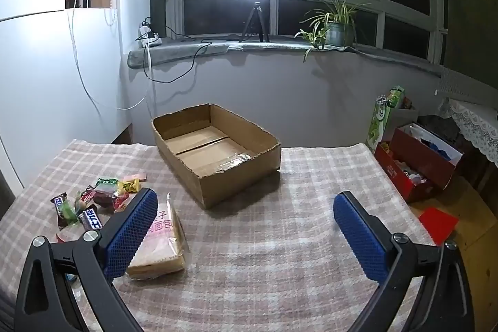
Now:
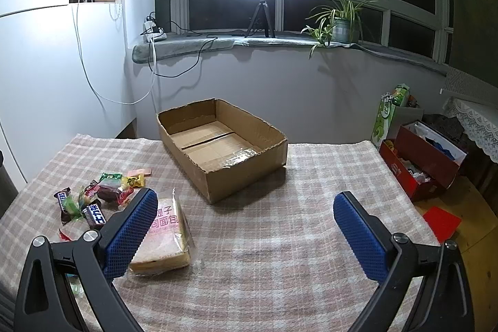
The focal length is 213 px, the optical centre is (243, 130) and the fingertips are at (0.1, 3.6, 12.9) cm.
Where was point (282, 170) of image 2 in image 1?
[276, 174]
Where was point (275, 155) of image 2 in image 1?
[269, 159]
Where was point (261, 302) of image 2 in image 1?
[256, 305]
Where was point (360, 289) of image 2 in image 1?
[355, 292]
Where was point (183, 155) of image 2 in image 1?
[177, 160]
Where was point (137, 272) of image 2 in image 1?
[133, 276]
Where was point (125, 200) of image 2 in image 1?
[120, 205]
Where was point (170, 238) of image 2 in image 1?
[165, 243]
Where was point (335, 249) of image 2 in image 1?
[329, 252]
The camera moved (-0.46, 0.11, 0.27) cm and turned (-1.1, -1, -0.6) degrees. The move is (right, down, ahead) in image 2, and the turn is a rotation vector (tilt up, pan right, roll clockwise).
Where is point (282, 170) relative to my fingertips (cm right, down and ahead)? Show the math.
In image 1: (276, 174)
Lens distortion: small
Without the rotation = (276, 174) rotated by (1.1, 1, 0.6) degrees = (279, 170)
Disparity in x = 279 - 282 = -3 px, too small to triangulate
Estimated depth ≈ 38.1 cm
Right of the camera = (x - centre x) * depth / focal length = (282 - 243) * 38.1 / 213 = 7.0 cm
Down from the camera = (y - centre y) * depth / focal length = (170 - 130) * 38.1 / 213 = 7.2 cm
From the fingertips = (right, down, depth) - fingertips = (7.0, 7.2, 38.1) - (0.1, 3.6, 12.9) = (6.9, 3.6, 25.2) cm
Is that point where the fingertips would close? no
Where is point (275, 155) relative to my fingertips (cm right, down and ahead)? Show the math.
In image 1: (269, 159)
Lens distortion: small
Without the rotation = (269, 159) rotated by (1.1, 1, 0.6) degrees = (272, 155)
Disparity in x = 272 - 275 = -3 px, too small to triangulate
Estimated depth ≈ 34.8 cm
Right of the camera = (x - centre x) * depth / focal length = (275 - 243) * 34.8 / 213 = 5.2 cm
Down from the camera = (y - centre y) * depth / focal length = (155 - 130) * 34.8 / 213 = 4.1 cm
From the fingertips = (right, down, depth) - fingertips = (5.2, 4.1, 34.8) - (0.1, 3.6, 12.9) = (5.1, 0.5, 21.9) cm
Is that point where the fingertips would close? no
